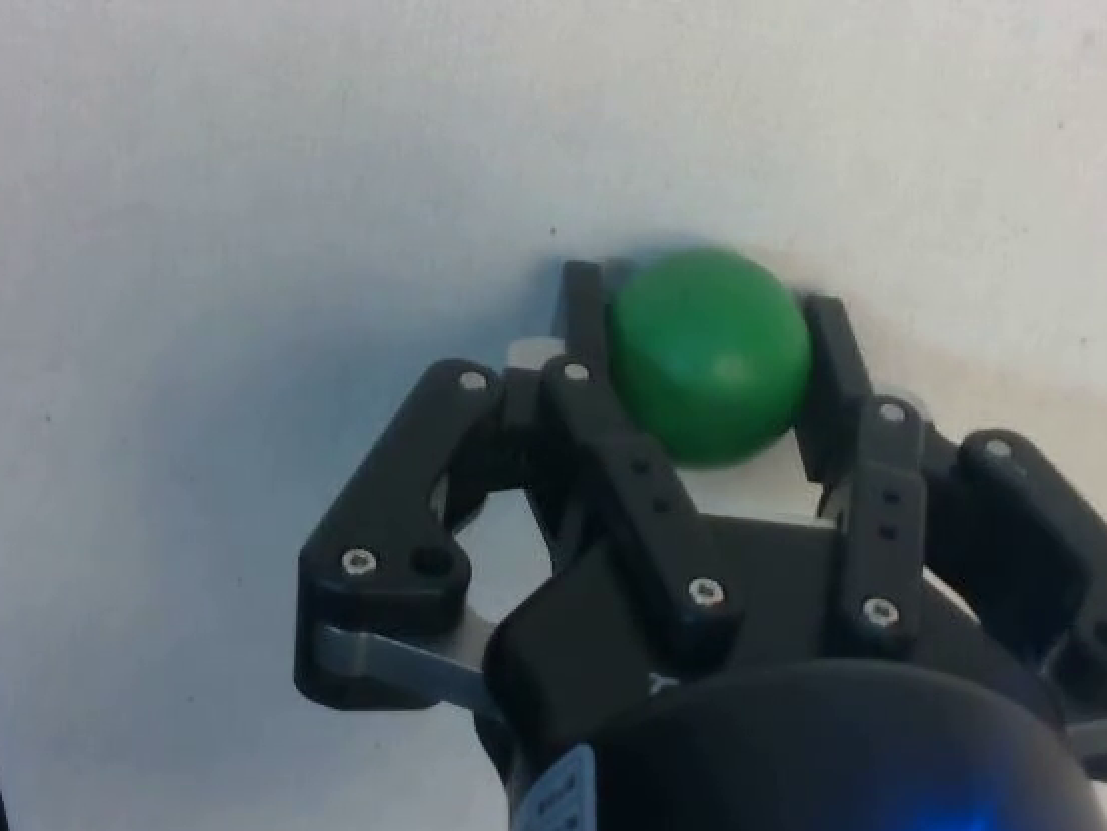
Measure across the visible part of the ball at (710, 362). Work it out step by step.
True span ≈ 4.3 cm
Endpoints: (710, 247), (710, 467)
Span in pixels = 467 - 247 = 220 px
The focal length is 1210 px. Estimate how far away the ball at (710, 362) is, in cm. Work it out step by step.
Depth = focal length · true span / span in pixels = 1210 · 4.3 / 220 = 23.6 cm
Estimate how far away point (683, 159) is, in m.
0.237
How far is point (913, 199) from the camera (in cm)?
24.0
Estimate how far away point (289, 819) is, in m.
0.386
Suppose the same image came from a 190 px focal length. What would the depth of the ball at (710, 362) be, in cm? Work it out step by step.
Depth = focal length · true span / span in pixels = 190 · 4.3 / 220 = 3.7 cm
